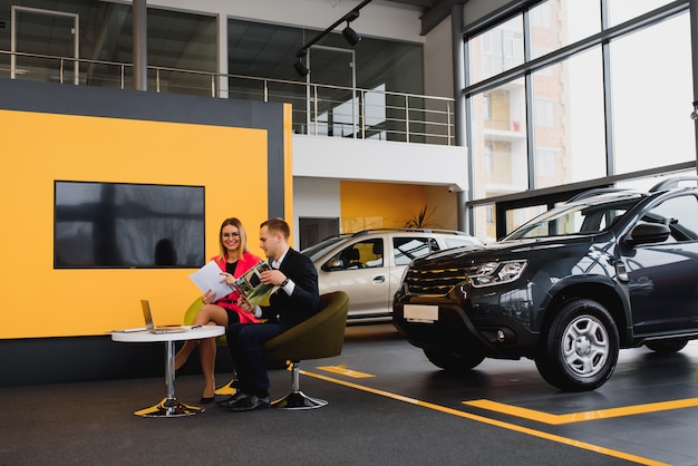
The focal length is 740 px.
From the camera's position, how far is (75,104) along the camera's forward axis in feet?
21.3

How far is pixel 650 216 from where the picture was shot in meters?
5.70

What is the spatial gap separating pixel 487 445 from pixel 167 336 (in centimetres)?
202

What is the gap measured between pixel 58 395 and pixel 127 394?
1.73 ft

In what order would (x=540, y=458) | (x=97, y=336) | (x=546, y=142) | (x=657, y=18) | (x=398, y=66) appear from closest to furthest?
1. (x=540, y=458)
2. (x=97, y=336)
3. (x=657, y=18)
4. (x=546, y=142)
5. (x=398, y=66)

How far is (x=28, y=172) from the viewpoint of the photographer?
629cm

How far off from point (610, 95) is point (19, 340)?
9678 millimetres

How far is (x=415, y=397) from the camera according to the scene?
5.20 m

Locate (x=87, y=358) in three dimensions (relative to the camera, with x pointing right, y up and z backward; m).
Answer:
(-2.25, -1.08, -6.41)

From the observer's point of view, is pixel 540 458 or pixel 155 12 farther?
pixel 155 12

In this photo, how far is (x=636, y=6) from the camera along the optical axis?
11617 millimetres

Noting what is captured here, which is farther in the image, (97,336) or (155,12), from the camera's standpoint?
(155,12)

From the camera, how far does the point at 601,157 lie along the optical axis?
12.4 m

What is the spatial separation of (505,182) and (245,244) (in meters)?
10.0

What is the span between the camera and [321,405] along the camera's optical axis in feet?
16.3

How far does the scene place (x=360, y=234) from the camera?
30.6ft

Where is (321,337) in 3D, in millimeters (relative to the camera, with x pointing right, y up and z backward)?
(-176, -671, -4785)

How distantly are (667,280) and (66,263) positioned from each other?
4856 mm

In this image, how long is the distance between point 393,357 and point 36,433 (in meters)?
4.04

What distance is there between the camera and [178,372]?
671cm

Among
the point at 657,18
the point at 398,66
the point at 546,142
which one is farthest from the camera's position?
the point at 398,66

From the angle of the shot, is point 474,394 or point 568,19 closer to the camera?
point 474,394

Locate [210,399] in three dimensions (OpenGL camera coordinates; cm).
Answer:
(-98, -118, -526)
